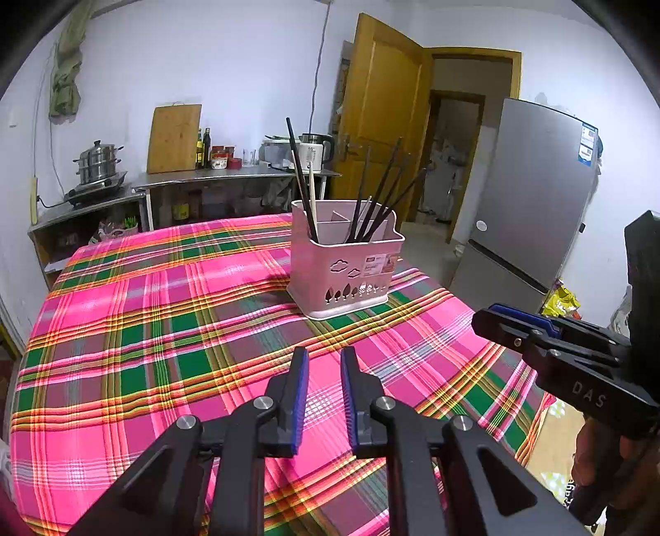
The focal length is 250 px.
1. The plaid tablecloth at (165, 329) is how far from the camera?
(A) 254.3 cm
(B) 28.3 cm
(C) 58.8 cm
(D) 122.3 cm
B
2. Depth comparison between the pink utensil basket at (347, 263) and the spot at pixel (444, 412): which is farther?
(A) the spot at pixel (444, 412)
(B) the pink utensil basket at (347, 263)
B
3. Say the depth of the grey fridge at (535, 206).
(A) 44.3 cm
(B) 76.1 cm
B
4. Give me the depth of the spot at pixel (399, 322).
(A) 14.8 cm
(B) 36.8 cm
(C) 9.4 cm
(D) 23.3 cm
B
5. Of the spot at pixel (484, 183) and the wooden door at (378, 124), which has the smaller depth?
(A) the wooden door at (378, 124)
(B) the spot at pixel (484, 183)
A
6. Estimate how far the grey fridge at (535, 206) lies from the wooden door at (378, 124) in the physical scene.
(A) 120.7 cm
(B) 56.8 cm
A
7. What depth does the camera see the spot at pixel (482, 98) at?
(A) 191.4 cm
(B) 109.2 cm
A
